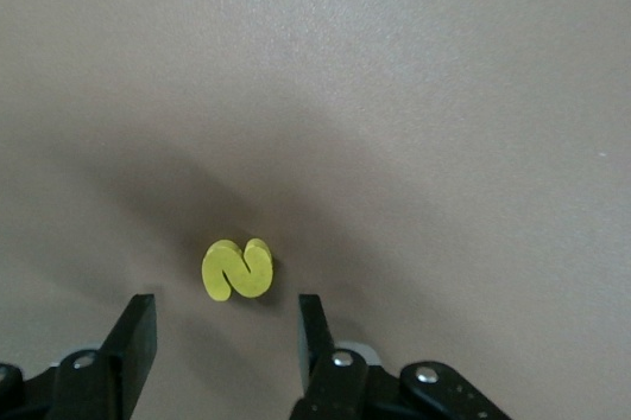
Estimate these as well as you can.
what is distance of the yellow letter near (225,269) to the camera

Maybe 16.0 centimeters.

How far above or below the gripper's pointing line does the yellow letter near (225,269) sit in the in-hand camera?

1.9 centimeters up in the tool frame.

